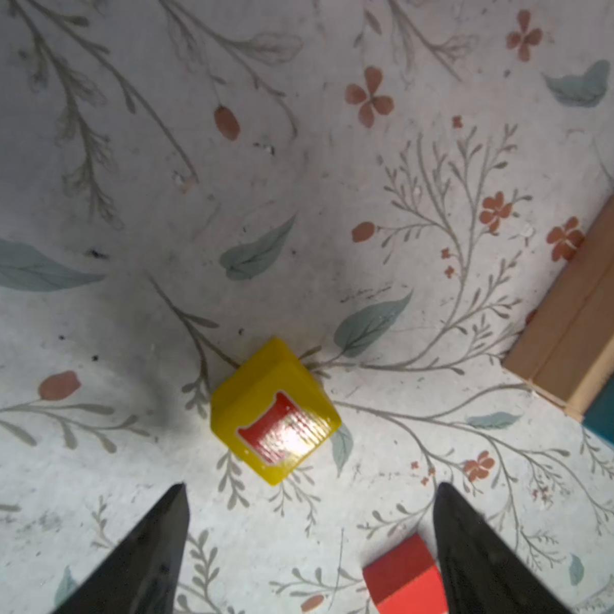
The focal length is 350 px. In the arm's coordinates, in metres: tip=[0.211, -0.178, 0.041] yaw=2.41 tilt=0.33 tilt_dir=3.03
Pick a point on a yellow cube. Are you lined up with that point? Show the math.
Yellow cube: pixel (273, 414)
Spot straight below the gripper: (294, 472)
Gap right in the image ~ -0.006 m
Gap up in the image ~ 0.020 m
Image right, in the arm's axes = (cos(yaw), sin(yaw)) = (cos(2.41), sin(2.41)) = (-0.744, 0.668)
Image up, in the arm's axes = (-sin(yaw), cos(yaw)) = (-0.668, -0.744)
Move = gap right * image right + gap up * image up = -0.006 * (-0.744, 0.668) + 0.020 * (-0.668, -0.744) = (-0.009, -0.019) m
Goal = tip + move = (0.211, -0.178) + (-0.009, -0.019) = (0.202, -0.197) m
Length of the move = sqrt((-0.009)**2 + (-0.019)**2) = 0.021 m
Lined up (within 0.02 m)? 0.021 >= 0.02, so no
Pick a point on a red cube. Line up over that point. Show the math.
Red cube: pixel (403, 578)
Spot straight below the gripper: (294, 472)
Gap right in the image ~ 0.047 m
Gap up in the image ~ -0.066 m
Image right, in the arm's axes = (cos(yaw), sin(yaw)) = (cos(2.41), sin(2.41)) = (-0.744, 0.668)
Image up, in the arm's axes = (-sin(yaw), cos(yaw)) = (-0.668, -0.744)
Move = gap right * image right + gap up * image up = 0.047 * (-0.744, 0.668) + (-0.066) * (-0.668, -0.744) = (0.009, 0.081) m
Goal = tip + move = (0.211, -0.178) + (0.009, 0.081) = (0.220, -0.097) m
Length of the move = sqrt(0.009**2 + 0.081**2) = 0.081 m
Lined up before the move (within 0.02 m)? 0.081 >= 0.02, so no
